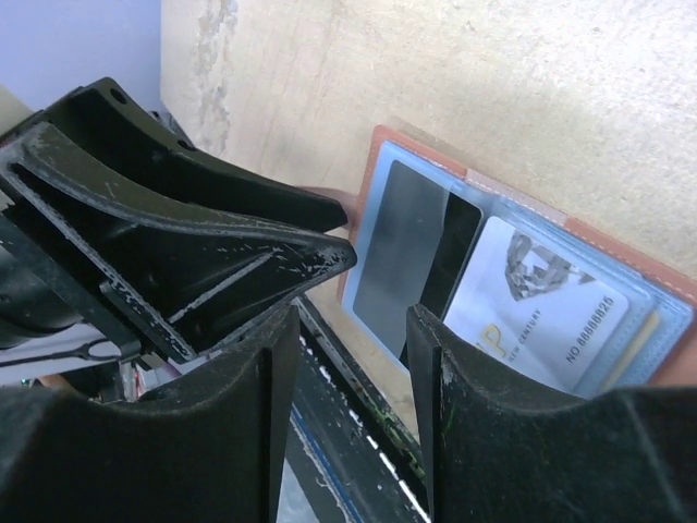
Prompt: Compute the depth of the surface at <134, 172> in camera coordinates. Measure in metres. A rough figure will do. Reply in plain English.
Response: The surface at <134, 172> lies at roughly 0.18 m from the camera.

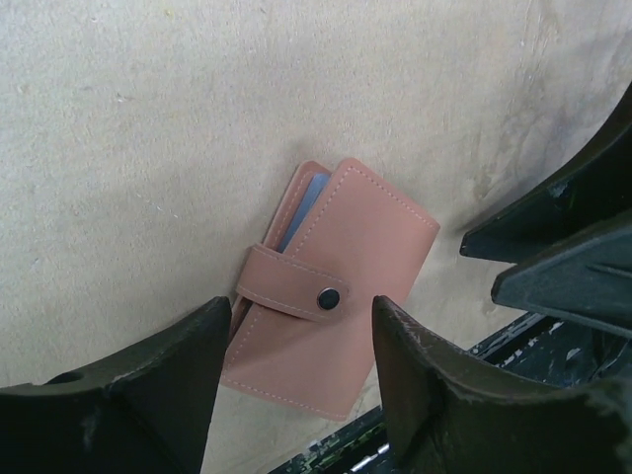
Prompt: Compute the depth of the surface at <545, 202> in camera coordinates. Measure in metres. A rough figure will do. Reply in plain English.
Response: The surface at <545, 202> lies at roughly 0.19 m from the camera.

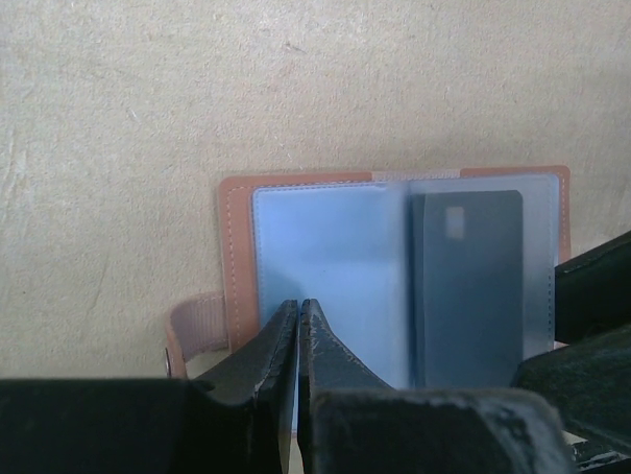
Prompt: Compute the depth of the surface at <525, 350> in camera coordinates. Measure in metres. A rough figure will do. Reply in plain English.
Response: The surface at <525, 350> lies at roughly 0.12 m from the camera.

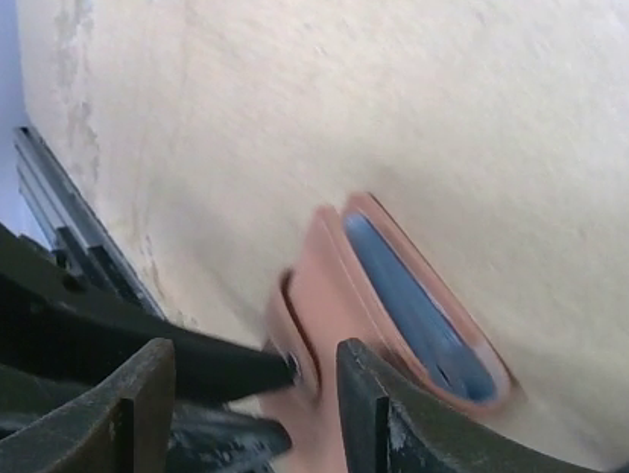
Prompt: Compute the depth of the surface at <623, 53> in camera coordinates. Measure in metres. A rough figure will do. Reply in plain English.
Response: The surface at <623, 53> lies at roughly 0.12 m from the camera.

